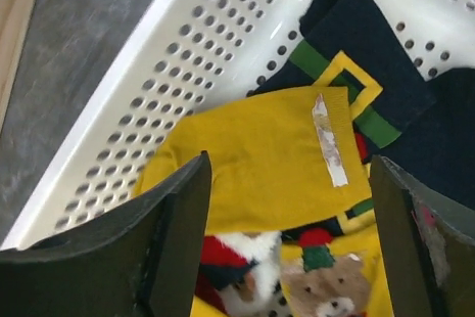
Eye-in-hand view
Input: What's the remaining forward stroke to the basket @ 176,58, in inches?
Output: About 3.2 in along the axis.
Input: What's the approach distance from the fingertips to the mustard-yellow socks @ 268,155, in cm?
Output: 5.5 cm forward.
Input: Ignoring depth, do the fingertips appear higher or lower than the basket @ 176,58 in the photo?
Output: The fingertips are lower in the photo.
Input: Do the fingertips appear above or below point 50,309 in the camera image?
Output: In the camera image, the fingertips are above point 50,309.
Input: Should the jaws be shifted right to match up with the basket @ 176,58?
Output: no
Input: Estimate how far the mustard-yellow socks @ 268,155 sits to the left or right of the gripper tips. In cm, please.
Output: From here, 1.5 cm left.
